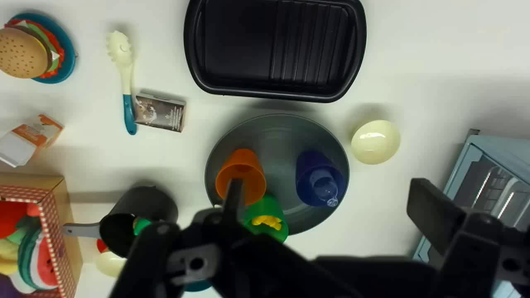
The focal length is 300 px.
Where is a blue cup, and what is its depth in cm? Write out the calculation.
Pixel: (321, 184)
Endpoints: (319, 206), (321, 152)
Size in pixels = √((321 - 319)² + (206 - 152)²) = 54 px
Real size ≈ 8.7 cm
Depth = focal length × real size / size in pixels = 300 × 8.7 / 54 = 48.3 cm
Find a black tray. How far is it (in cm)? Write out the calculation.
Pixel: (273, 49)
Endpoints: (185, 51), (363, 51)
Size in pixels = 363 - 185 = 178 px
Real size ≈ 25.3 cm
Depth = focal length × real size / size in pixels = 300 × 25.3 / 178 = 42.6 cm
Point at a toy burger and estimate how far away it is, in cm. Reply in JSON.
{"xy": [37, 54], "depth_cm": 39.4}
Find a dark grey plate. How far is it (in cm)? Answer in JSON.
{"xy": [278, 135], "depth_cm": 52.1}
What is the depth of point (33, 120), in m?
0.460
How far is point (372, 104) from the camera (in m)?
0.502
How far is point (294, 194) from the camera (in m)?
0.578
